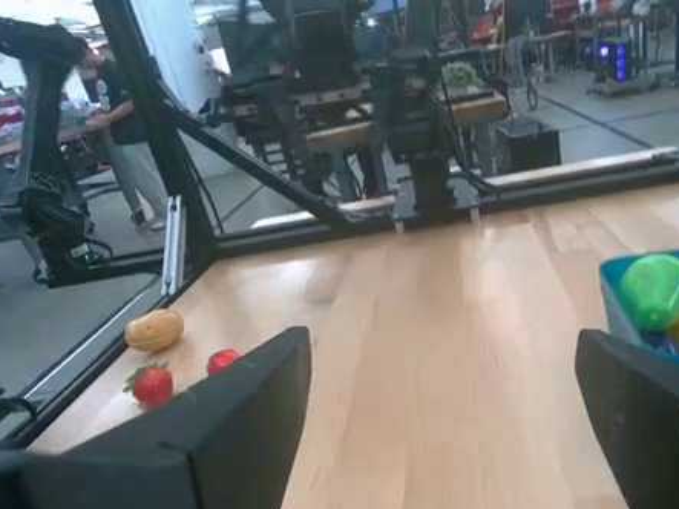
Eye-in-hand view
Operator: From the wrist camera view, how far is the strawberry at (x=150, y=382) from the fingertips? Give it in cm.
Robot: 39.2 centimeters.
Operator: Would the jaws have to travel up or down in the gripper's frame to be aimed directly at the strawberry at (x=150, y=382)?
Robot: Down.
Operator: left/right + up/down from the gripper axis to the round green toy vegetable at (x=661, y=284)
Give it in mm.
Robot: Right: 156 millimeters and down: 63 millimeters.
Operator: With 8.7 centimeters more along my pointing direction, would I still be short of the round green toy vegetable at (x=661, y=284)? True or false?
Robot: True.
